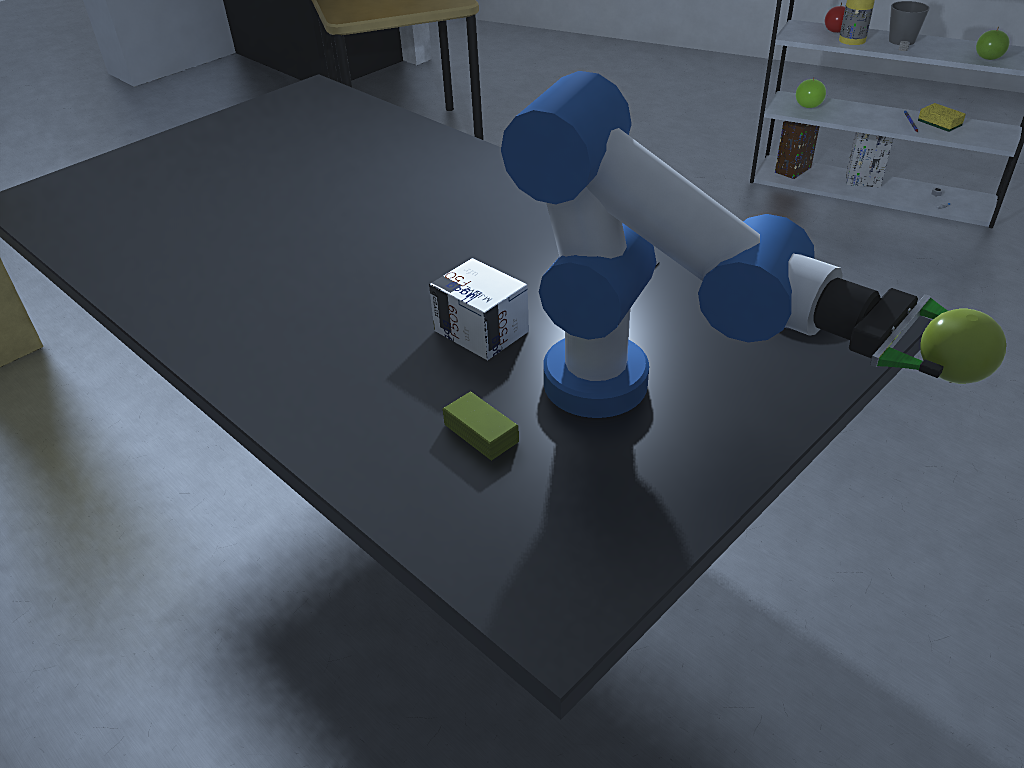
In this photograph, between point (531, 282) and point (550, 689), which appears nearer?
point (550, 689)

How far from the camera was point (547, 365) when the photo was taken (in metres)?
0.957

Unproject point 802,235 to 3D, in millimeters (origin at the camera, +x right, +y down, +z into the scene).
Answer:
(281, -144, 848)

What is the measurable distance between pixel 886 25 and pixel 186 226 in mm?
2702

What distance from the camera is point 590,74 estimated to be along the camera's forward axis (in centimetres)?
80.7

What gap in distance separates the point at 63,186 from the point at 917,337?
1278 millimetres

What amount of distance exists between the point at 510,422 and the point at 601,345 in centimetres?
12.3

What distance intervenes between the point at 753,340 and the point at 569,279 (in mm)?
187

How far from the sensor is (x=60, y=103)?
10.622 ft

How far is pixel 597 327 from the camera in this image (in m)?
0.865

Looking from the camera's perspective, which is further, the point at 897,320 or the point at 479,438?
the point at 479,438

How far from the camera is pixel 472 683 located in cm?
137.7

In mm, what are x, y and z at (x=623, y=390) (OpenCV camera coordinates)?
(117, 7, 922)

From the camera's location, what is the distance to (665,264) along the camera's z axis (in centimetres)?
116.3

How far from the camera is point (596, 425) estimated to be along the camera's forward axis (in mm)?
933

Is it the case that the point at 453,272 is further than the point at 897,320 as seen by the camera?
Yes

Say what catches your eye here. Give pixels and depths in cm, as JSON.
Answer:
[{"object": "box", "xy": [480, 308], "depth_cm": 98.4}]

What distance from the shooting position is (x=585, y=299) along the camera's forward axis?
0.851 meters
